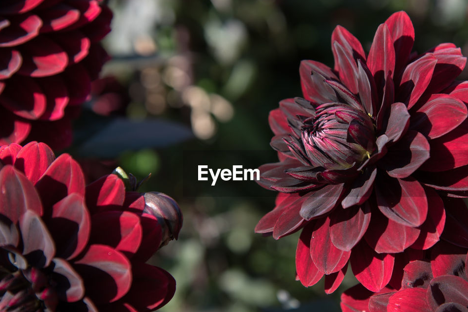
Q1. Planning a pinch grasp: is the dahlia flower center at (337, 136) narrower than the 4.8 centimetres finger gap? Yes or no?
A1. yes

